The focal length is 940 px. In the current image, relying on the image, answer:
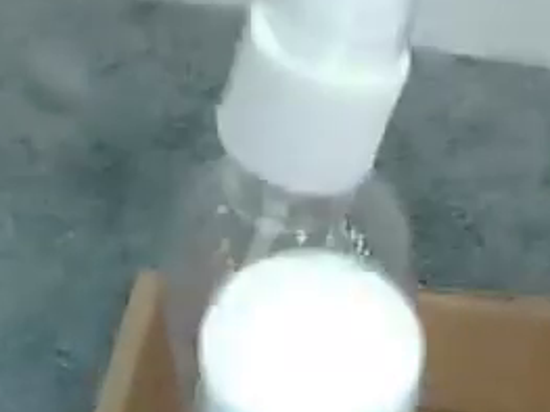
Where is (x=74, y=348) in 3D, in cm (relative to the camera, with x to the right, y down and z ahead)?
(-5.3, 3.7, 24.3)

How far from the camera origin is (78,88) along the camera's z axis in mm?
310

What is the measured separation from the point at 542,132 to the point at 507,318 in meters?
0.105

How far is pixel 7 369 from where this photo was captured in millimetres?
238

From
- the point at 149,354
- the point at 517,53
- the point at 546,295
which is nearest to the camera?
the point at 149,354

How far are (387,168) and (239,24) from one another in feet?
0.269

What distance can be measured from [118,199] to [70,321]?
0.045m

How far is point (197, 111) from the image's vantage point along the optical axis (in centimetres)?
30.2

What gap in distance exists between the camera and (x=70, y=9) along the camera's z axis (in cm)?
33.7

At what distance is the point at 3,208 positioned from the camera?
0.902 feet

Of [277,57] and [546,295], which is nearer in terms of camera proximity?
[277,57]

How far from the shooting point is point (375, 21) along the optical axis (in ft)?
0.398

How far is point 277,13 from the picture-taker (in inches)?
4.90

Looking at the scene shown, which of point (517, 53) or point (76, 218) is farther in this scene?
point (517, 53)

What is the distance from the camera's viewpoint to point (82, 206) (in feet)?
0.905

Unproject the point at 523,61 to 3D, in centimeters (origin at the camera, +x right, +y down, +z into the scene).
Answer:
(7.8, -4.5, 31.8)

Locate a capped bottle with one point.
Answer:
[308, 410]

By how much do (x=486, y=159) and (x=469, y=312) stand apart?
92mm
